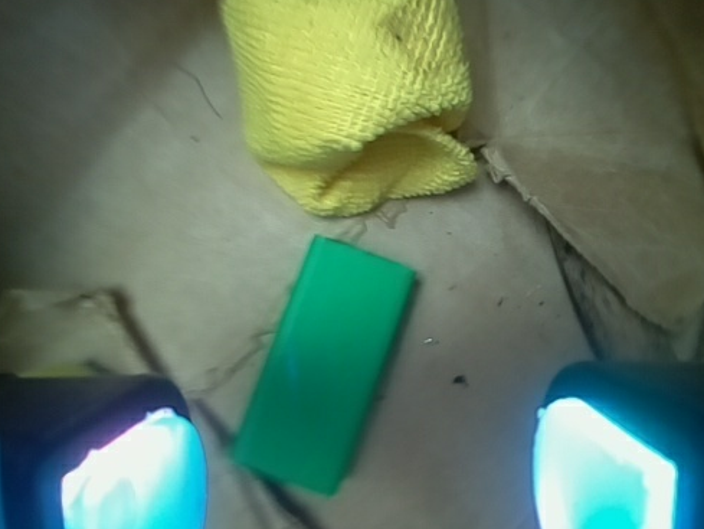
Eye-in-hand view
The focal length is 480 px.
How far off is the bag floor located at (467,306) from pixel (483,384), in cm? Close to 2.2 centimetres.
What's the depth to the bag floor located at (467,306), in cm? Roughly 13.6 centimetres.
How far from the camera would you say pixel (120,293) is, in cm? Depth: 13.6 centimetres.
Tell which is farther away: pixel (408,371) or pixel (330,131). Looks like pixel (408,371).
